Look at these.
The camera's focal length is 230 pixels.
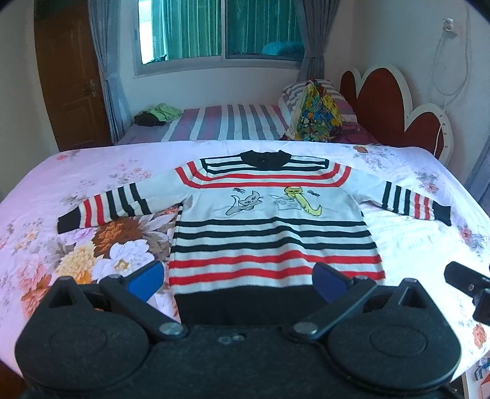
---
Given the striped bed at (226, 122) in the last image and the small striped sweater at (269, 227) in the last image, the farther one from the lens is the striped bed.
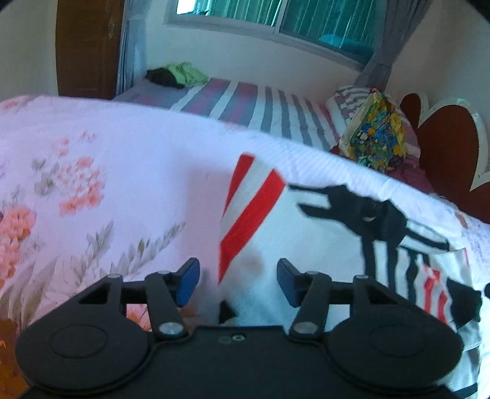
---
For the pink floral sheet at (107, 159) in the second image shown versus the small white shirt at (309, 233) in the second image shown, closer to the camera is the small white shirt.
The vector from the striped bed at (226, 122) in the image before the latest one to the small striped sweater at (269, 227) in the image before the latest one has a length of 1.3 m.
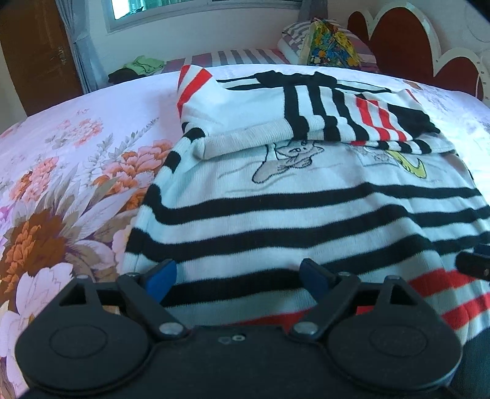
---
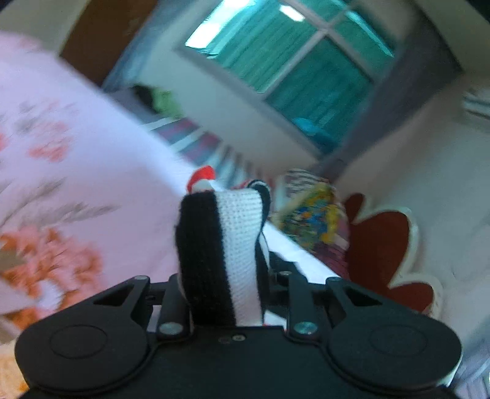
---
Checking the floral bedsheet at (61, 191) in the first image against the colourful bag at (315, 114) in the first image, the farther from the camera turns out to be the colourful bag.
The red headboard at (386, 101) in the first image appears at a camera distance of 1.2 m.
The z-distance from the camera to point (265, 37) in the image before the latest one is 1.4 m.
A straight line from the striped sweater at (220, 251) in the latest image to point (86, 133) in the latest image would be 0.3 m long.
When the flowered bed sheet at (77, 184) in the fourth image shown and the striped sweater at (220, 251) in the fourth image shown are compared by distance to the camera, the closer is the striped sweater.
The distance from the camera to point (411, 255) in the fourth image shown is 1.0 m.
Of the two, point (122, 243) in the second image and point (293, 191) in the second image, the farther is point (293, 191) in the second image.
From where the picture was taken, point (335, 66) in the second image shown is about 1.3 m away.
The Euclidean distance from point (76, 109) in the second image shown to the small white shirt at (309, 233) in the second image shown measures 0.5 m.
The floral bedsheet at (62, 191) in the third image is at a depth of 0.2 m.
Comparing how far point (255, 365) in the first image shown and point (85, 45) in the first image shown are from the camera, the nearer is point (255, 365) in the first image shown.
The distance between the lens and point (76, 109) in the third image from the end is 0.3 m.
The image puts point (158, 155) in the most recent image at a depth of 0.4 m.
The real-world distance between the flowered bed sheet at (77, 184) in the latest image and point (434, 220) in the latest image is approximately 1.6 m.
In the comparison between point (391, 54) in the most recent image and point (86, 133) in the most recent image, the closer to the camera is point (86, 133) in the most recent image.
